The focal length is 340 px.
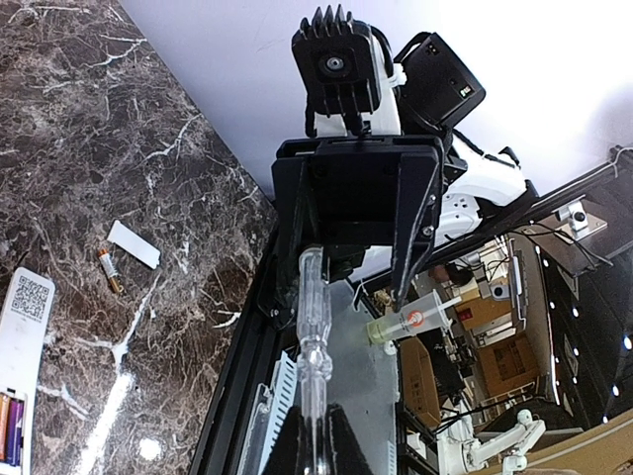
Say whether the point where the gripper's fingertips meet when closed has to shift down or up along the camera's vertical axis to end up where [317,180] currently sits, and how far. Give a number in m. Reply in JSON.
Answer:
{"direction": "up", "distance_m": 0.089}

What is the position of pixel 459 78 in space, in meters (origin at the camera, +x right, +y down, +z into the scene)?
(0.108, -0.114, 0.207)

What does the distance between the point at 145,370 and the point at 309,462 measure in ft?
0.83

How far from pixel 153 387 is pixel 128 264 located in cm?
12.1

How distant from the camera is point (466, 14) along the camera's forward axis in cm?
46.3

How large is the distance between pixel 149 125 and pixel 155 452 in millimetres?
391

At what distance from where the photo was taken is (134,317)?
283mm

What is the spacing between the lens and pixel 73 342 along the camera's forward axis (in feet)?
0.72

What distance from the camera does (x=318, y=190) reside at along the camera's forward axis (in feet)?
0.69

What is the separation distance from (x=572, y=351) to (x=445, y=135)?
5.49 meters

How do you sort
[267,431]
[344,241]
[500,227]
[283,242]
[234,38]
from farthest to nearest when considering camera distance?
[234,38]
[500,227]
[267,431]
[344,241]
[283,242]

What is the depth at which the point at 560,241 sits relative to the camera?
0.58m

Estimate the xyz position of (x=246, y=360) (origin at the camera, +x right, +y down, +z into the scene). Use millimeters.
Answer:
(-75, 148, 392)

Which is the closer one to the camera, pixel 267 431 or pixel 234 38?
pixel 267 431

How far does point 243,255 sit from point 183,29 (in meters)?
0.42

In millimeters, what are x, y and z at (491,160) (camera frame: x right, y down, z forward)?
(238, -101, 390)

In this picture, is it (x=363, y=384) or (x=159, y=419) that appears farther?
(x=363, y=384)

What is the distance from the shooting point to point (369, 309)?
84.3cm

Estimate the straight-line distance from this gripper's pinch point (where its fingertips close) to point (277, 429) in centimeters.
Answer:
33.3

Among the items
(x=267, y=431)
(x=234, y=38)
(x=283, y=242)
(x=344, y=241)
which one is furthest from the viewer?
(x=234, y=38)

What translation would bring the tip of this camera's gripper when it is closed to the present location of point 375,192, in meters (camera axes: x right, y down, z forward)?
(0.038, -0.082, 0.109)

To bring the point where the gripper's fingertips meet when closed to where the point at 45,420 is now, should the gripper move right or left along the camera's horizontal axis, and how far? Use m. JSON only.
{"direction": "left", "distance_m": 0.190}

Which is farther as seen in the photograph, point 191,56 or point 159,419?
point 191,56

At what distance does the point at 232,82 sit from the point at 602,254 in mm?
775

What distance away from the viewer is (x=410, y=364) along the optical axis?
1.96 metres

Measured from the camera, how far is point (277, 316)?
1.532 feet

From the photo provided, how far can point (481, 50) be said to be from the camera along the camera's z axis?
19.49 inches
